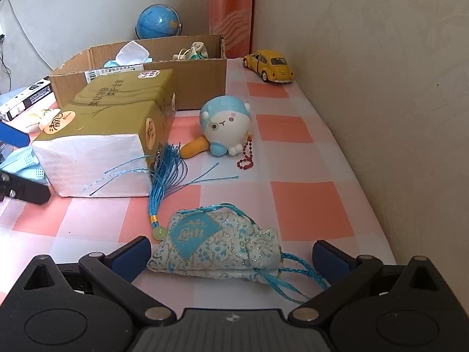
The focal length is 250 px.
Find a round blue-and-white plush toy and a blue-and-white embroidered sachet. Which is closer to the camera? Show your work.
Round blue-and-white plush toy: pixel (224, 124), depth ≈ 20.3 cm
Blue-and-white embroidered sachet: pixel (218, 245), depth ≈ 12.9 cm
Comparison: 12.9 < 20.3
Answer: blue-and-white embroidered sachet
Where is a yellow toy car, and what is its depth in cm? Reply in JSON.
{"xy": [270, 65], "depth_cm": 35.4}
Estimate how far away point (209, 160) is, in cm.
21.9
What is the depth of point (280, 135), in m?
0.25
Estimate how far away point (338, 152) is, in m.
0.24
